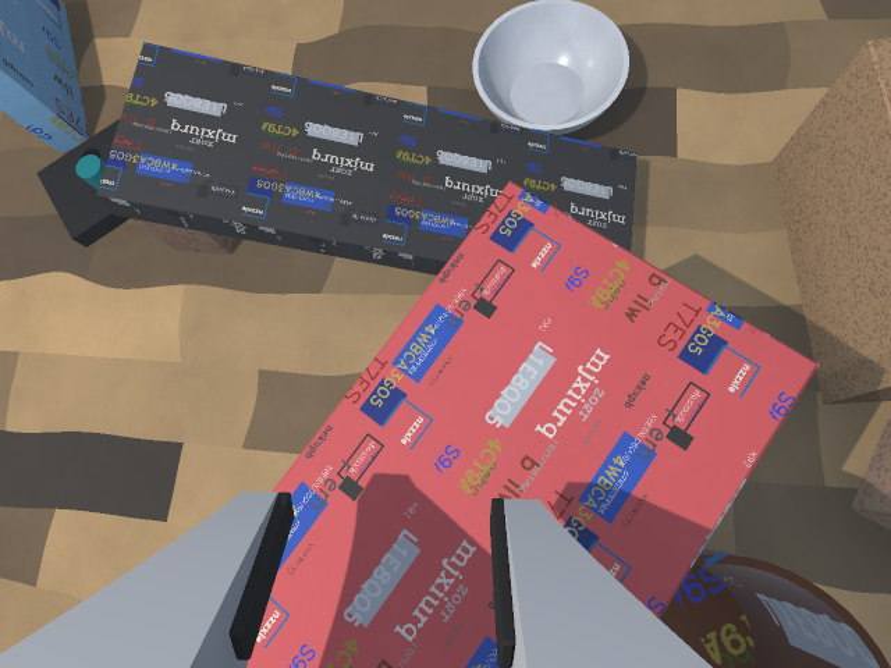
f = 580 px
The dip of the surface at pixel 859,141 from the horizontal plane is 90°.
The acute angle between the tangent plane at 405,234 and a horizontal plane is 16°.
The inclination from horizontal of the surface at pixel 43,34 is 90°.
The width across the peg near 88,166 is 15 mm.
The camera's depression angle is 74°.
